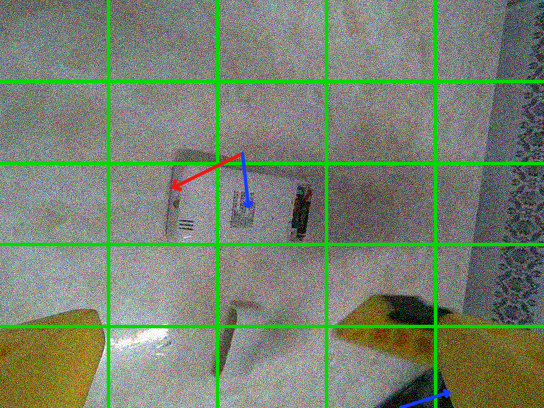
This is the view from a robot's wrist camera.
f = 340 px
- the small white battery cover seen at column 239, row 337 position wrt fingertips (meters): left 0.02, down 0.14 and forward 0.12
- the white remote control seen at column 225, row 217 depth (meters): 0.22
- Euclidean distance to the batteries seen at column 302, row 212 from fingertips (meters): 0.19
